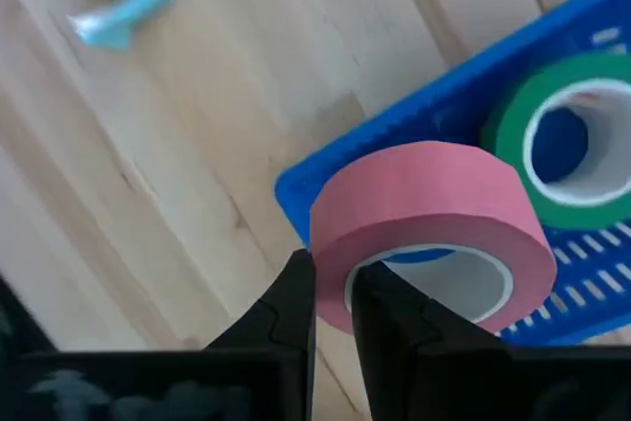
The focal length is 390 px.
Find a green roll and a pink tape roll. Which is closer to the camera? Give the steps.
Green roll: pixel (624, 95), depth: about 13.2 cm
Pink tape roll: pixel (429, 195), depth: about 8.6 cm
Compare the depths: 8.6 < 13.2
Closer: pink tape roll
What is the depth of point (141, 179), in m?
0.230
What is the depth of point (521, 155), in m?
0.140
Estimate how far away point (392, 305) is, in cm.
7.2
